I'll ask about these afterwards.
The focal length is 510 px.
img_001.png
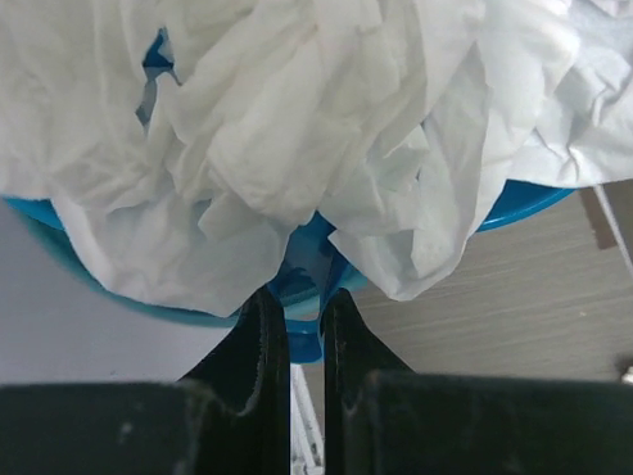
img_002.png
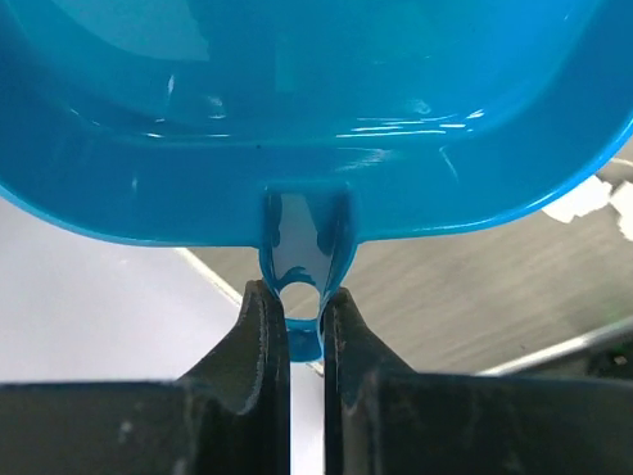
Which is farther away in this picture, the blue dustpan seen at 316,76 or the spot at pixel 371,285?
spot at pixel 371,285
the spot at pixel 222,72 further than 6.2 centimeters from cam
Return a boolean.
true
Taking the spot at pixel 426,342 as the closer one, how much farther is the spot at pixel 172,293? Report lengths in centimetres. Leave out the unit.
7.6
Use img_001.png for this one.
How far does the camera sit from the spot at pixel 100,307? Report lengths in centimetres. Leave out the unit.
35.7
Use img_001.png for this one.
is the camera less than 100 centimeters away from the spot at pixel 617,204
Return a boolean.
true
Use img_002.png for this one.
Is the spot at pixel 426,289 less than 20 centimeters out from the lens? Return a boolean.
false
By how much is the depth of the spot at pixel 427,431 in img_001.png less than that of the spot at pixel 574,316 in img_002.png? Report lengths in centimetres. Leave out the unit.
31.9
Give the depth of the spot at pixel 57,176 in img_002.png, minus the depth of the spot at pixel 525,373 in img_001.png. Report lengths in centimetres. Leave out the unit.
-36.6
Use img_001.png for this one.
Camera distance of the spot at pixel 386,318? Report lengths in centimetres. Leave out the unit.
48.8
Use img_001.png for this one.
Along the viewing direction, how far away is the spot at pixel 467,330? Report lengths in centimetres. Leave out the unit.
46.9
